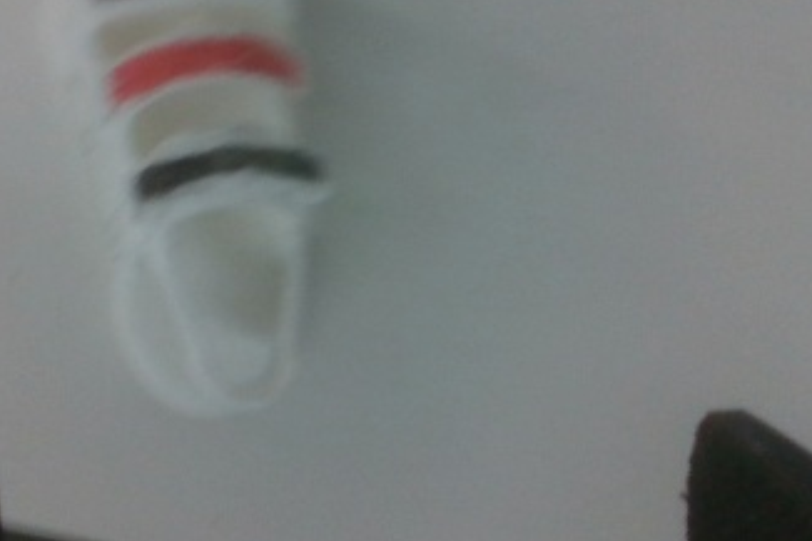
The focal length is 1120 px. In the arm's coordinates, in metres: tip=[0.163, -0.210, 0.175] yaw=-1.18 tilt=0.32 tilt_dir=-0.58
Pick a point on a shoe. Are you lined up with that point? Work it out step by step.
Shoe: pixel (195, 128)
Going straight down, the gripper lands at: (186, 250)
Error right in the image ≈ 0.004 m
Error up in the image ≈ 0.024 m
Image right, in the arm's axes = (cos(yaw), sin(yaw)) = (cos(-1.18), sin(-1.18)) = (0.381, -0.925)
Image up, in the arm's axes = (-sin(yaw), cos(yaw)) = (0.925, 0.381)
Move = error right · image right + error up · image up = 0.004 · (0.381, -0.925) + 0.024 · (0.925, 0.381) = (0.024, 0.005) m
Goal = tip + move = (0.163, -0.210) + (0.024, 0.005) = (0.187, -0.205) m
Distance to move = √(0.024² + 0.005²) = 0.025 m
Lined up (within 0.02 m)? 0.025 ≥ 0.02, so no
